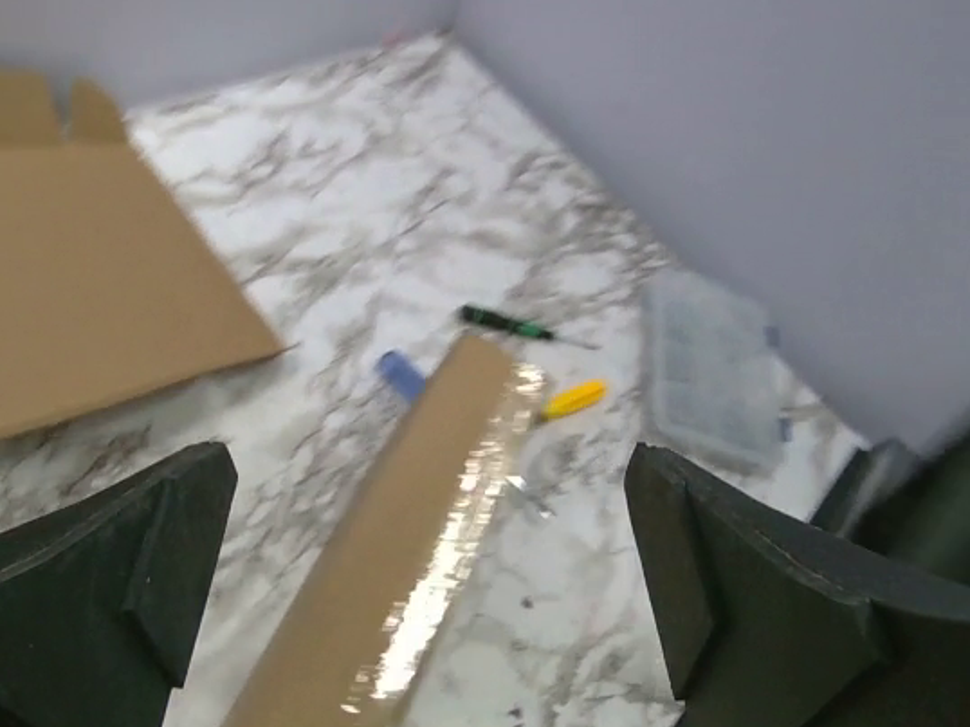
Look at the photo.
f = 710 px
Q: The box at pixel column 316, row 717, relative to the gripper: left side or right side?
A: left
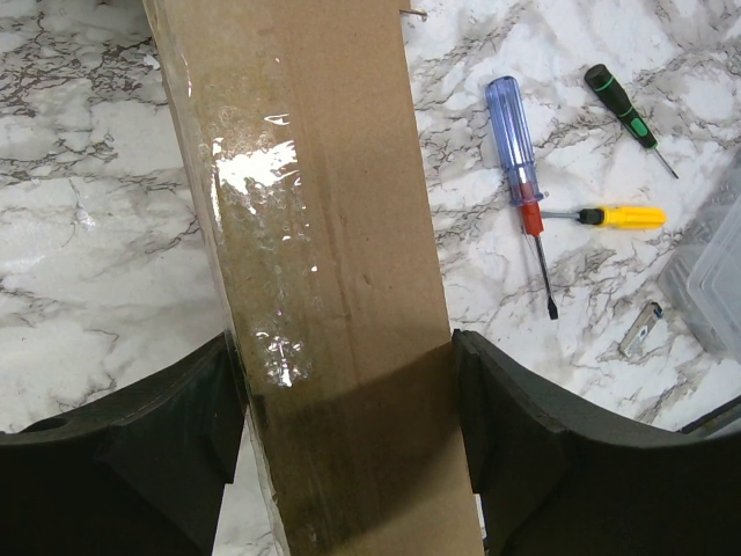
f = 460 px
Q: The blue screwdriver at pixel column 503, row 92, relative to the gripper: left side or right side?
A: right
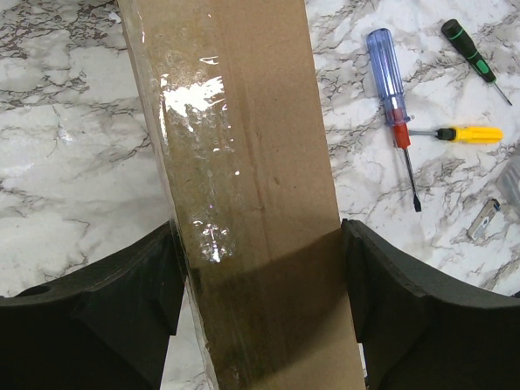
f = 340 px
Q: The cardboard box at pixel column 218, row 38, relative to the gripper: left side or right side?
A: left
